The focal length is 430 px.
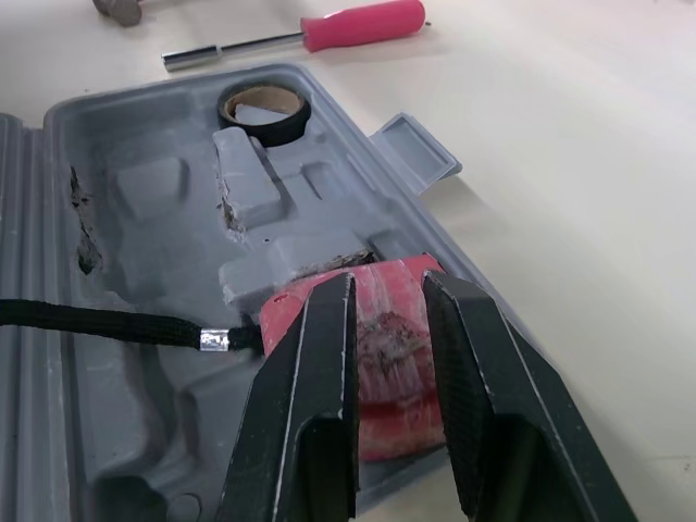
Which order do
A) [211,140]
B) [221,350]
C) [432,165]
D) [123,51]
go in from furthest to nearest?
[123,51], [211,140], [432,165], [221,350]

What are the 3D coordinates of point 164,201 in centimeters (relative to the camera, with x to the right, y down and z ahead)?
(-7.5, -2.4, 17.3)

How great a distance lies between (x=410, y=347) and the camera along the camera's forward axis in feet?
0.358

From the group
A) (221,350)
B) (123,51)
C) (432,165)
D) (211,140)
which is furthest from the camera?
(123,51)

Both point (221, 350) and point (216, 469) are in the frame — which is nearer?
point (216, 469)

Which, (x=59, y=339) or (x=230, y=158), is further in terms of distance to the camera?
(x=230, y=158)

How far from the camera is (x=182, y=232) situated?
16.2 centimetres

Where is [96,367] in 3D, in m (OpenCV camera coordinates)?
(-0.070, 0.029, 0.117)

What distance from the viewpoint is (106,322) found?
0.392ft

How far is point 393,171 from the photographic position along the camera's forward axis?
0.167 m

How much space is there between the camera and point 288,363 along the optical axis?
0.066 meters

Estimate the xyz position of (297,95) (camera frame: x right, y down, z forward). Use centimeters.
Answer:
(-2.6, -8.3, 21.2)

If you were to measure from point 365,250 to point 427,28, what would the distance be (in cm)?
23.2

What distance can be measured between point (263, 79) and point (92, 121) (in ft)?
0.271

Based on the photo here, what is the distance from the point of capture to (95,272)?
143mm

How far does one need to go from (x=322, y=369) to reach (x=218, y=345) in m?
0.077

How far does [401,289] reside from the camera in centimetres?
12.0

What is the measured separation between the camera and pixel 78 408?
108 millimetres

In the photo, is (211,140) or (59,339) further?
(211,140)

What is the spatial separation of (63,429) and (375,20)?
0.274m

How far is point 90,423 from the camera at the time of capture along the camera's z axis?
0.106m
